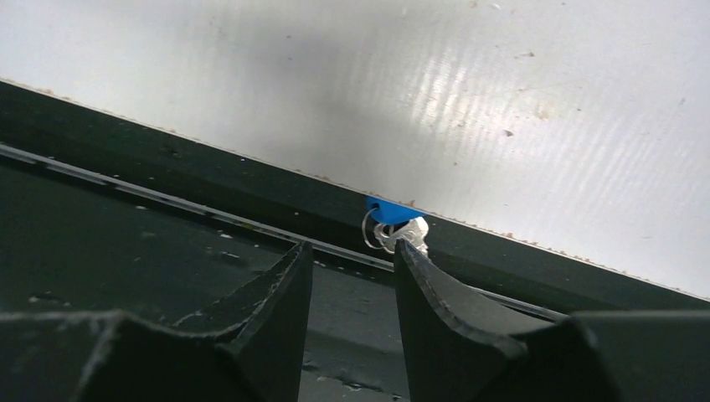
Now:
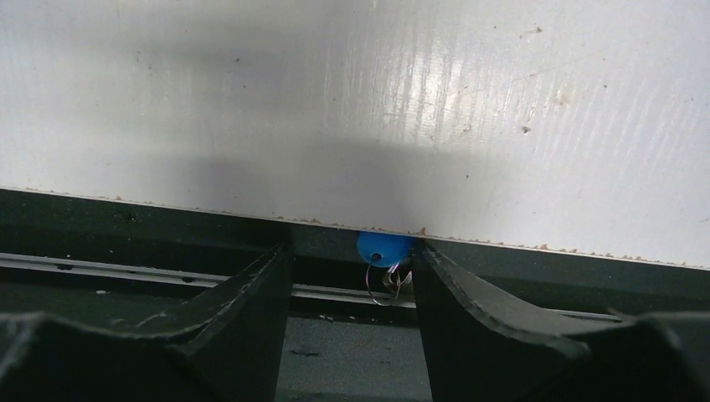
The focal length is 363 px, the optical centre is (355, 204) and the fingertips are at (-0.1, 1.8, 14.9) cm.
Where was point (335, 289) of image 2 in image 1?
[330, 245]
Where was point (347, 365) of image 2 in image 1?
[329, 309]
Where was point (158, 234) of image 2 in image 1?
[194, 170]
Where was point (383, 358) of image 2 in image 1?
[361, 308]
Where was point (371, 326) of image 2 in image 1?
[355, 278]
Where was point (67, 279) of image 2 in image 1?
[114, 192]
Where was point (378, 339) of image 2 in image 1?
[359, 291]
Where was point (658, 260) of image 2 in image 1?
[603, 265]
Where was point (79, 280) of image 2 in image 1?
[123, 195]
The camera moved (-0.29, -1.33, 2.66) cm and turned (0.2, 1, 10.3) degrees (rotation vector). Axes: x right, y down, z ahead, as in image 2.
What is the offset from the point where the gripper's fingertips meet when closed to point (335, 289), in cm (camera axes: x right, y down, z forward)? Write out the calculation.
Match in image 1: (330, 245)
Lens distortion: small
With the camera's turn undone = (330, 245) rotated by (-0.2, -1, -10.3) degrees = (332, 251)
Parallax in y = 251 - 289 = -38 px
Pixels from centre = 251 - 204 = 47 px
Depth = (focal length * move down - pixels from centre * move ahead) / parallax = (363 * (-1.33) - 47 * 2.66) / (-38) = (-482.79 - 125.02) / (-38) = -607.81 / (-38) = 16.0 cm
Right of the camera = (x - centre x) * depth / focal length = (335 - 355) * 16.0 / 363 = -0.9 cm
Down from the camera = (y - centre y) * depth / focal length = (289 - 204) * 16.0 / 363 = 3.7 cm
Offset = (right, down, depth) - fingertips = (-0.9, 3.7, 16.0) - (-0.1, 1.8, 14.9) = (-0.8, 1.9, 1.1) cm
Would closing now pinch that exact spot? no
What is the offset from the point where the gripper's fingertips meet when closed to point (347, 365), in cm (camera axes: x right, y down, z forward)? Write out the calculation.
Match in image 1: (329, 309)
Lens distortion: small
With the camera's turn undone = (329, 309) rotated by (-0.2, -1, -10.3) degrees = (342, 314)
Parallax in y = 314 - 365 = -51 px
Pixels from centre = 314 - 204 = 110 px
Depth = (focal length * move down - pixels from centre * move ahead) / parallax = (363 * (-1.33) - 110 * 2.66) / (-51) = (-482.79 - 292.6) / (-51) = -775.39 / (-51) = 15.2 cm
Right of the camera = (x - centre x) * depth / focal length = (347 - 355) * 15.2 / 363 = -0.3 cm
Down from the camera = (y - centre y) * depth / focal length = (365 - 204) * 15.2 / 363 = 6.7 cm
Offset = (right, down, depth) - fingertips = (-0.3, 6.7, 15.2) - (-0.1, 1.8, 14.9) = (-0.2, 4.9, 0.3) cm
Would closing now pinch that exact spot? no
